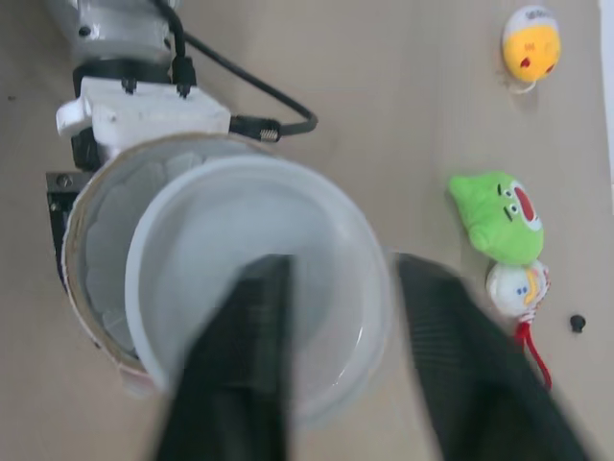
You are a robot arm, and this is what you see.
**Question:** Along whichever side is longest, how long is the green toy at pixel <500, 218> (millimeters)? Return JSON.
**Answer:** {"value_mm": 92}

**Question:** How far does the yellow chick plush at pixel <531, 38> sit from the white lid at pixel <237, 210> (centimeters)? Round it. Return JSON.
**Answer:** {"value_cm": 49}

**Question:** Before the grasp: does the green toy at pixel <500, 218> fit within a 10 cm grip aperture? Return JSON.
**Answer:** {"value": true}

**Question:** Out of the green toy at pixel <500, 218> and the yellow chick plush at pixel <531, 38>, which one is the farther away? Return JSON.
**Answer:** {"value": "yellow chick plush"}

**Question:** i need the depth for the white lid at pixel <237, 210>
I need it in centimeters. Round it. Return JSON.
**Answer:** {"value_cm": 10}

